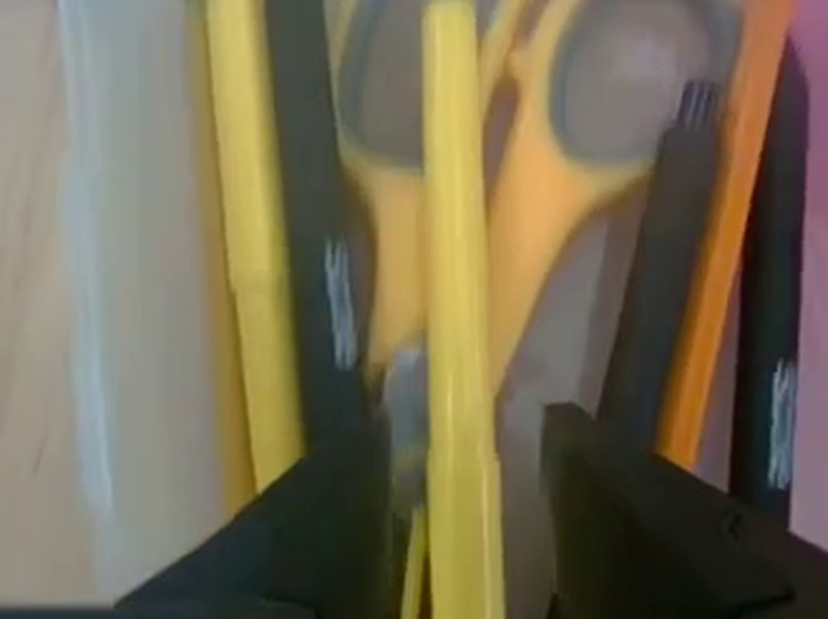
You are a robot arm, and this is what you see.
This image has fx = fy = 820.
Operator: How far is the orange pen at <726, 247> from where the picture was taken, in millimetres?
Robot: Approximately 137 millimeters
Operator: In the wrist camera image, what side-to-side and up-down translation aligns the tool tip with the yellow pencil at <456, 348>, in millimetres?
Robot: 1 millimeter to the left, then 6 millimeters up
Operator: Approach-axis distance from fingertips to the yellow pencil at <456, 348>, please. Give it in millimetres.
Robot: Approximately 24 millimeters
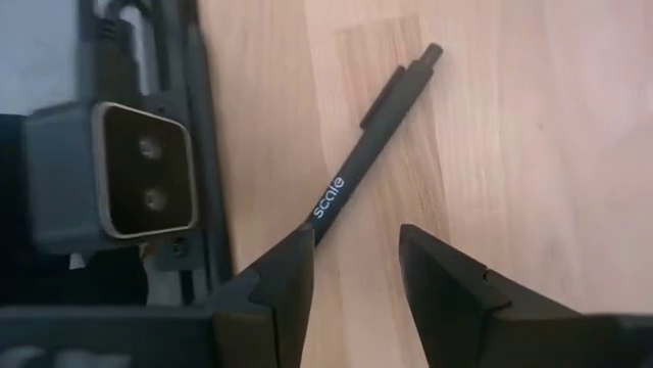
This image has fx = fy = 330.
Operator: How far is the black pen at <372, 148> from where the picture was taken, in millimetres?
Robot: Approximately 133 millimeters
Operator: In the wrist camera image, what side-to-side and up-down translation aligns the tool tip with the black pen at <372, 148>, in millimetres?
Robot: 8 millimeters to the right, then 22 millimeters up
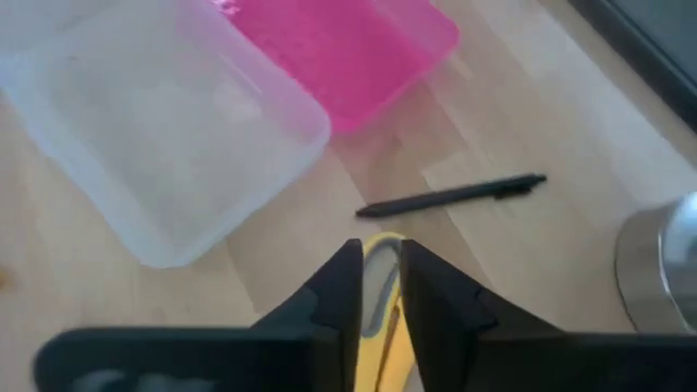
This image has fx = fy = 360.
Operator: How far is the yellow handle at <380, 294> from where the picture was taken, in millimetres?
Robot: Approximately 217 millimeters
